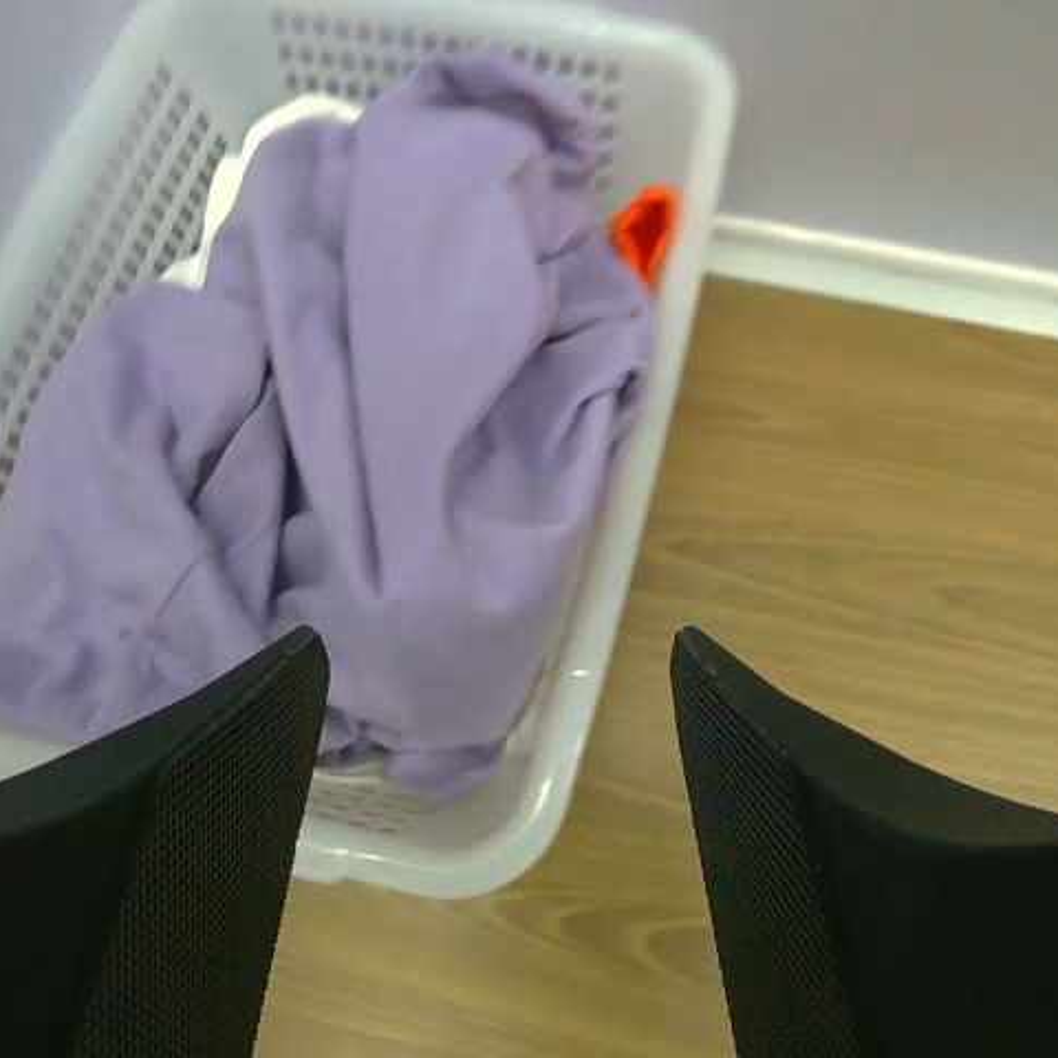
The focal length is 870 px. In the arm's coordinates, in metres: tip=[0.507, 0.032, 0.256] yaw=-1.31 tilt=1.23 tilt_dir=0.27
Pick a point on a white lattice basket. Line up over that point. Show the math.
White lattice basket: at (199, 67)
Spot straight below the gripper: (529, 745)
Error right in the image ≈ -0.151 m
Error up in the image ≈ 0.307 m
Image right, in the arm's axes = (cos(yaw), sin(yaw)) = (cos(-1.31), sin(-1.31)) = (0.258, -0.966)
Image up, in the arm's axes = (-sin(yaw), cos(yaw)) = (0.966, 0.258)
Move = error right × image right + error up × image up = -0.151 × (0.258, -0.966) + 0.307 × (0.966, 0.258) = (0.258, 0.225) m
New position = tip + move = (0.507, 0.032) + (0.258, 0.225) = (0.765, 0.257) m
Distance to move = √(0.258² + 0.225²) = 0.342 m
Lined up before the move (within 0.02 m)? 0.342 ≥ 0.02, so no
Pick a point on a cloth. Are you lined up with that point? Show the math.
Cloth: at (404, 516)
Spot straight below the gripper: (529, 745)
Error right in the image ≈ -0.042 m
Error up in the image ≈ 0.078 m
Image right, in the arm's axes = (cos(yaw), sin(yaw)) = (cos(-1.31), sin(-1.31)) = (0.258, -0.966)
Image up, in the arm's axes = (-sin(yaw), cos(yaw)) = (0.966, 0.258)
Move = error right × image right + error up × image up = -0.042 × (0.258, -0.966) + 0.078 × (0.966, 0.258) = (0.065, 0.061) m
New position = tip + move = (0.507, 0.032) + (0.065, 0.061) = (0.572, 0.093) m
Distance to move = √(0.065² + 0.061²) = 0.089 m
Lined up (within 0.02 m)? 0.089 ≥ 0.02, so no
